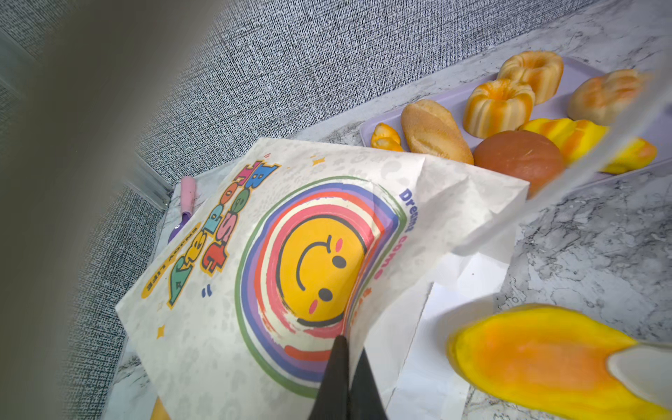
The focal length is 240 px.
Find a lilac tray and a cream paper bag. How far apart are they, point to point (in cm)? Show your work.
Lilac tray: pixel (579, 72), depth: about 39.6 cm
Cream paper bag: pixel (325, 225), depth: about 13.8 cm
Gap in the image plane: about 46.8 cm
Depth gap = 39.6 - 13.8 = 25.8 cm
Total distance = sqrt(gap in the image plane^2 + depth gap^2) = sqrt(46.8^2 + 25.8^2) = 53.4 cm
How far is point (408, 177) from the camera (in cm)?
13.7
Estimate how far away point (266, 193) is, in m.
0.171
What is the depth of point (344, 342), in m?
0.088
